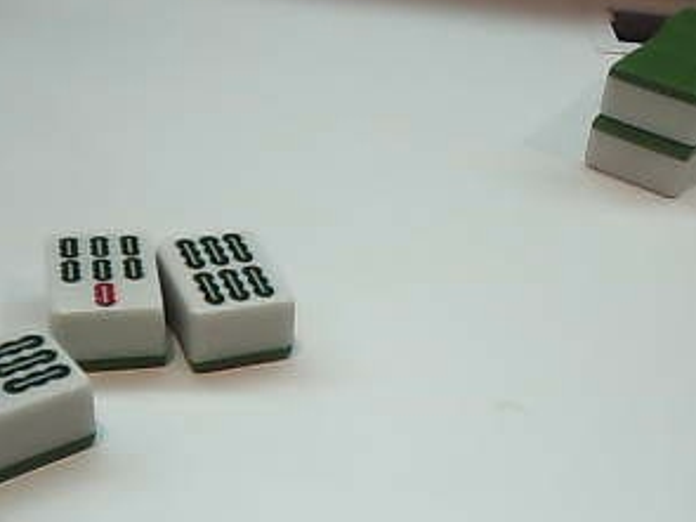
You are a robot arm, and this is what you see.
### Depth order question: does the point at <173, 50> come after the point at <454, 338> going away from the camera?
yes

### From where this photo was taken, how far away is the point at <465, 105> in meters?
around 0.505 meters

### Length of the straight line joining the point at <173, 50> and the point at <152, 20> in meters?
around 0.039 meters

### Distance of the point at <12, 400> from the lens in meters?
around 0.271 meters

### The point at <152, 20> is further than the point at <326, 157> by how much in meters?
around 0.107 meters

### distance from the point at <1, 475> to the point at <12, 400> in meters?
around 0.022 meters

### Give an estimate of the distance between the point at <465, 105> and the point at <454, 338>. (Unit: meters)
around 0.185 meters

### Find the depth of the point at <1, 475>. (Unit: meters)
around 0.276 meters

